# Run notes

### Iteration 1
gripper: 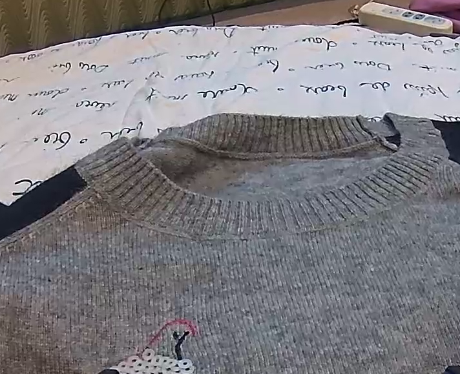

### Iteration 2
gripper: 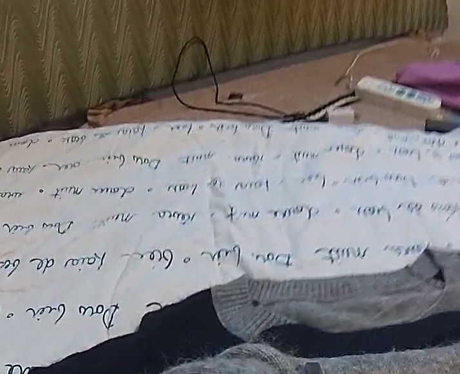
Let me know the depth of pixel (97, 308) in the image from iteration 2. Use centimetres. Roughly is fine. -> Pixel (97, 308) in the image from iteration 2 sits about 35 cm away.
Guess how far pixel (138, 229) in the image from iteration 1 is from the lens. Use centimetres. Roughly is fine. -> I'd say 20 cm.
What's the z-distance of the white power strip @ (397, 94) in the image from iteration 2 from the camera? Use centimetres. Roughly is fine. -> About 89 cm.
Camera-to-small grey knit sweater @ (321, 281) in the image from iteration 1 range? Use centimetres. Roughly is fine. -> The depth is 18 cm.
